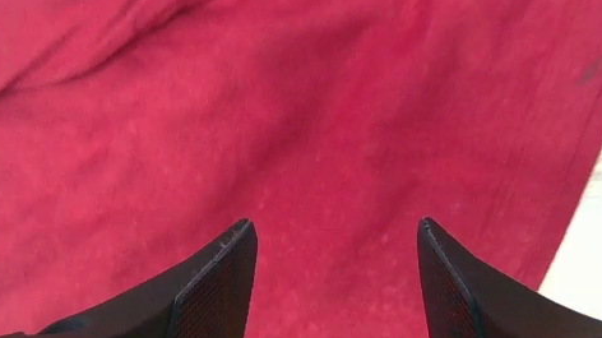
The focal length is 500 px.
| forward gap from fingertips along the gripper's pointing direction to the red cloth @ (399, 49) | 4.1 in. |
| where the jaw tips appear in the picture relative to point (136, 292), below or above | Above. |
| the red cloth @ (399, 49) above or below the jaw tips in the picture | Above. |
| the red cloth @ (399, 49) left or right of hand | Right. |
